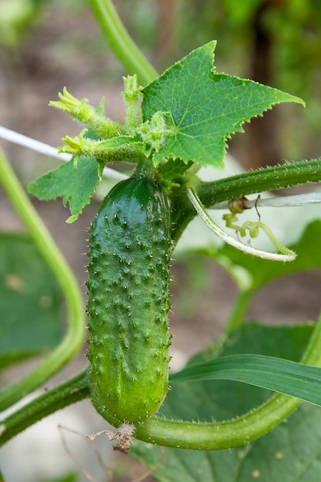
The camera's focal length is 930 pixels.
(1) Can you estimate how wide the green leaf at pixel <205, 108> actually is in centimetres? Use a full sentence.
Solution: A gripper closing on the green leaf at pixel <205, 108> needs an opening of about 5 cm.
(2) Can you estimate how wide the green cucumber at pixel <131, 299> actually is in centimetres? Use a full sentence.
Solution: A gripper closing on the green cucumber at pixel <131, 299> needs an opening of about 3 cm.
(3) Before I go further, how long is the white thin stem at pixel <230, 238> in centimetres? Use a full sentence.
Solution: Lengthwise, the white thin stem at pixel <230, 238> comes in at around 5 cm.
(4) How much does the green cucumber at pixel <131, 299> measure along its longest side in centimetres? Use a full sentence.
Solution: The span of the green cucumber at pixel <131, 299> along its longest direction is 10 cm.
